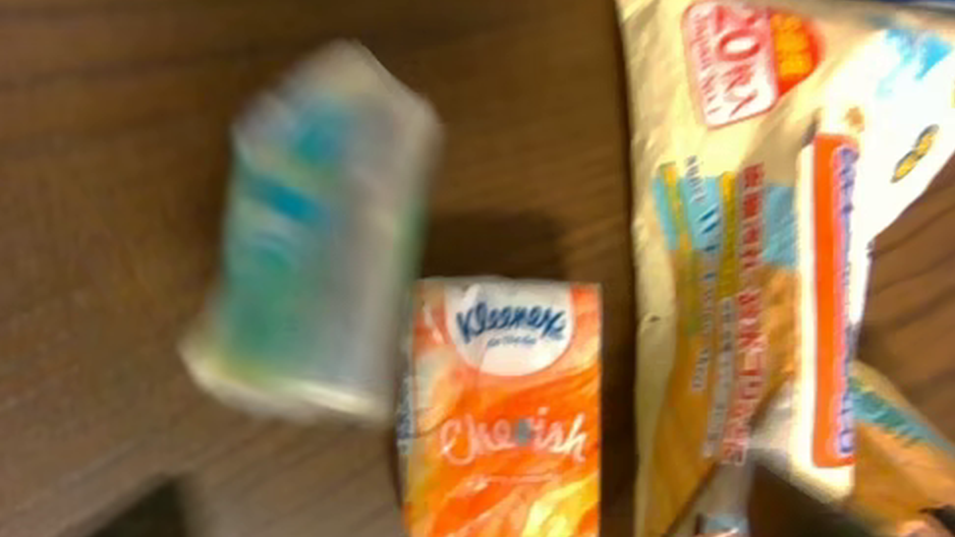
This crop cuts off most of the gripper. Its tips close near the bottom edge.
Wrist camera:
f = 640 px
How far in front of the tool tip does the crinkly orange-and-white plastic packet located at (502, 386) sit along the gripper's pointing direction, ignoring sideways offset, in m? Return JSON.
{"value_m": 0.071}
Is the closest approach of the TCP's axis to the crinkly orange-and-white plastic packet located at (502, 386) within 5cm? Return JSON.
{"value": true}
